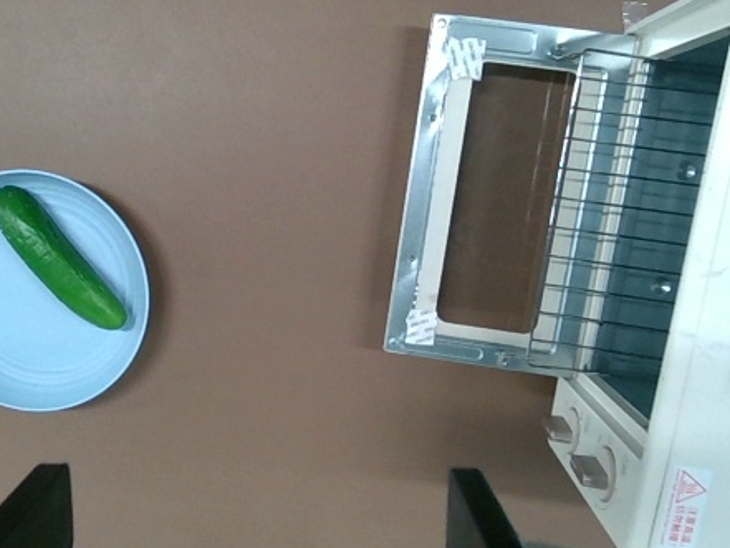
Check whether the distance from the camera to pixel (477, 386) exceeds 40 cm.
Yes.
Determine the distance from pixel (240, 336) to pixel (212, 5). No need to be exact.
About 30 cm.
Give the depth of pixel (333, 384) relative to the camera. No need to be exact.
About 61 cm.
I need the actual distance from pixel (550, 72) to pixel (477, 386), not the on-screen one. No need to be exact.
About 29 cm.
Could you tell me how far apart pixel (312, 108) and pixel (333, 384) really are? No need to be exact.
About 26 cm.
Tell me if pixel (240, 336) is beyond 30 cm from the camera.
Yes.
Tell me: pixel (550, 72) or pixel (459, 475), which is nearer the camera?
Pixel (459, 475).
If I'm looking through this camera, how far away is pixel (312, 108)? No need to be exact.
About 57 cm.
